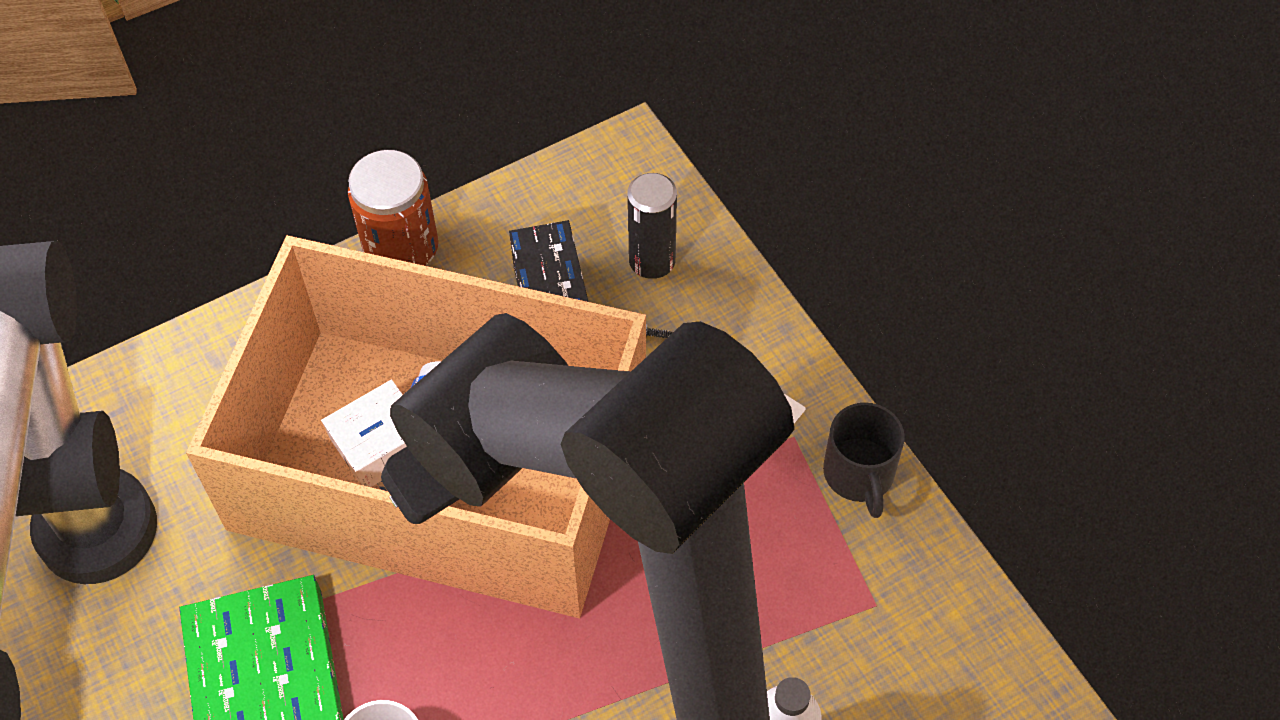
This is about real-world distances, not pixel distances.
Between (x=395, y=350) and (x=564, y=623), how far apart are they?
0.373 meters

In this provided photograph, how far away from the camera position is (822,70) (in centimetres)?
311.4

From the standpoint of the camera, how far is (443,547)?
5.195 ft

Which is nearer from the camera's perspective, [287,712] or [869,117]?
[287,712]

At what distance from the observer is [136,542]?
165.8 cm

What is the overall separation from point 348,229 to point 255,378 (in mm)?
1302

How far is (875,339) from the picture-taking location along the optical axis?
2803 millimetres

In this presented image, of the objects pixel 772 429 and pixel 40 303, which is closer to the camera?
pixel 772 429

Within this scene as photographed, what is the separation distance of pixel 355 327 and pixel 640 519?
0.954 metres

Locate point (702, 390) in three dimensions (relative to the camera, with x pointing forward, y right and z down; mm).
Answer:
(875, 33, 16)

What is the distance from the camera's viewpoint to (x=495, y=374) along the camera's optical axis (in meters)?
1.038

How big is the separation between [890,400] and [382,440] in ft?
4.270

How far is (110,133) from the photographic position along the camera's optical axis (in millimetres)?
3047

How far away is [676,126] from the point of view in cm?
304.6

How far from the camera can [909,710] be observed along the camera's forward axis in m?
1.595

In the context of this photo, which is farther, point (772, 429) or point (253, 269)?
point (253, 269)

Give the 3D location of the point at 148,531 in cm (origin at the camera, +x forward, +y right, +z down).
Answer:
(167.4, -49.9, 17.4)

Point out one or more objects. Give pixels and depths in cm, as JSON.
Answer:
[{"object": "box", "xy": [366, 433], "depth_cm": 163.3}, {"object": "jar", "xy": [393, 207], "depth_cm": 175.6}]
